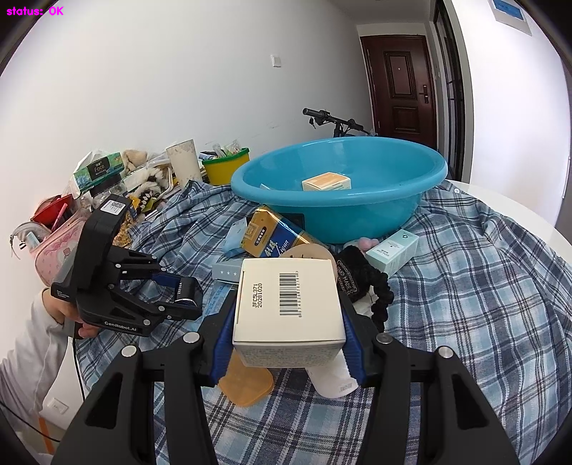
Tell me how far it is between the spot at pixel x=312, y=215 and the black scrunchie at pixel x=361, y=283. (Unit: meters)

~0.098 m.

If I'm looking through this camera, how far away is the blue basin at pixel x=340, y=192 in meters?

~0.200 m.

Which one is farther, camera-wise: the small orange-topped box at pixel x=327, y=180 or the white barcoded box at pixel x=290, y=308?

The small orange-topped box.

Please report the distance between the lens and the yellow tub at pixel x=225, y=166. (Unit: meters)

~0.590 m.

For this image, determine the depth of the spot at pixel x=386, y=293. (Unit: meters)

~0.168 m.

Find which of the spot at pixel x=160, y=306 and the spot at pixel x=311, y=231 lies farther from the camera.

The spot at pixel x=311, y=231.

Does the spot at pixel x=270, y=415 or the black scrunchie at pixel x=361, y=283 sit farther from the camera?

The black scrunchie at pixel x=361, y=283.

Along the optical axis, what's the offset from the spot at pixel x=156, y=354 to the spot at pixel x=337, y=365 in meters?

~0.056 m.

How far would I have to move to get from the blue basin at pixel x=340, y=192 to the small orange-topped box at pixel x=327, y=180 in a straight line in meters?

~0.150 m.

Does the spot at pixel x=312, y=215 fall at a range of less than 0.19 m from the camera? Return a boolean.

False

